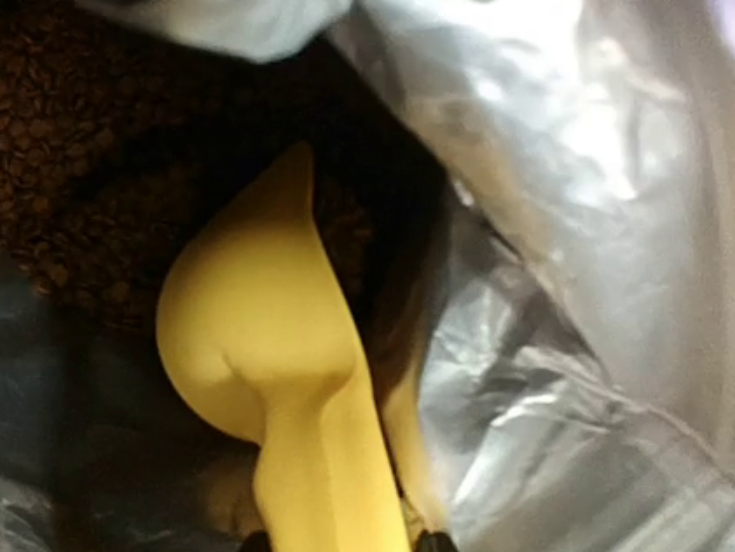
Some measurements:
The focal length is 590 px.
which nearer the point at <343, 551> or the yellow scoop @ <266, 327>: the point at <343, 551>
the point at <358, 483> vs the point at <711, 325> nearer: the point at <711, 325>
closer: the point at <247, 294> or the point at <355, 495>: the point at <355, 495>
